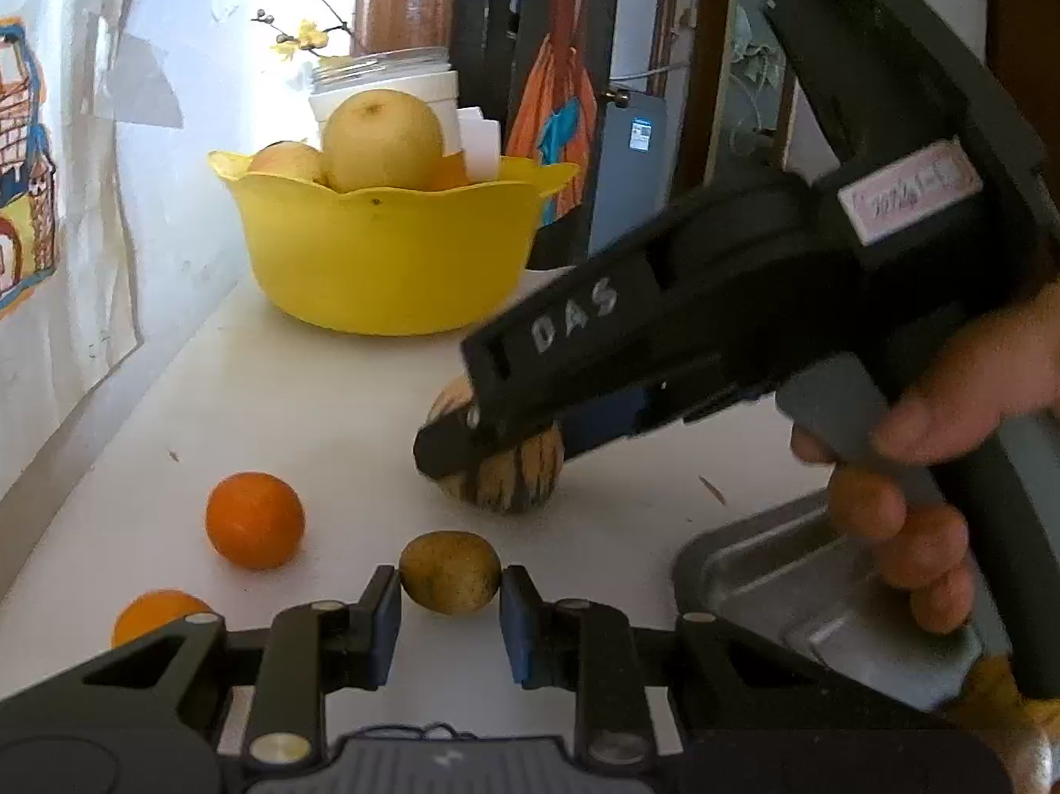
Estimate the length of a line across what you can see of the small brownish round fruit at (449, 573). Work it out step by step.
True size ~ 2.0 cm
Opposite edges: (449, 531), (449, 614)
Apparent size = 614 - 531 = 83 px
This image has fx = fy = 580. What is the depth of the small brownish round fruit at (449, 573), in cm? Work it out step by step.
Distance from the camera = focal length * true size / apparent size = 580 * 2.0 / 83 = 14.0 cm
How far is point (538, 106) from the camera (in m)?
0.76
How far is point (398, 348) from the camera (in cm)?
31.3
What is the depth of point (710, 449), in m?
0.26
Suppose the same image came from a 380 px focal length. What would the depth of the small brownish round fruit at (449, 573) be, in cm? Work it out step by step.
Distance from the camera = focal length * true size / apparent size = 380 * 2.0 / 83 = 9.2 cm
